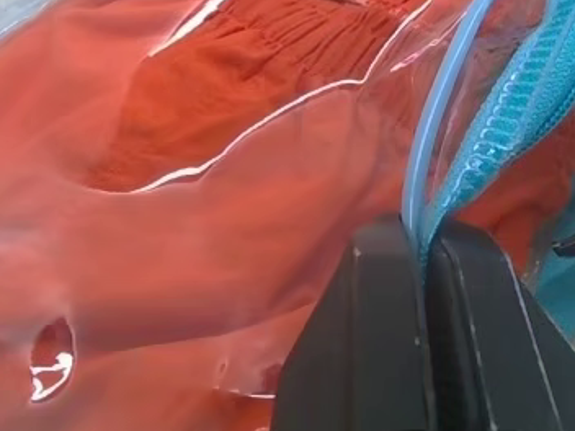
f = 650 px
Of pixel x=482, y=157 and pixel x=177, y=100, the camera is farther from pixel x=177, y=100.
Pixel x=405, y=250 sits 7 cm from the camera.
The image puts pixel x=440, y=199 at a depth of 9 cm.
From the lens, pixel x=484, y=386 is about 6 cm away.
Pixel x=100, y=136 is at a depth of 18 cm.
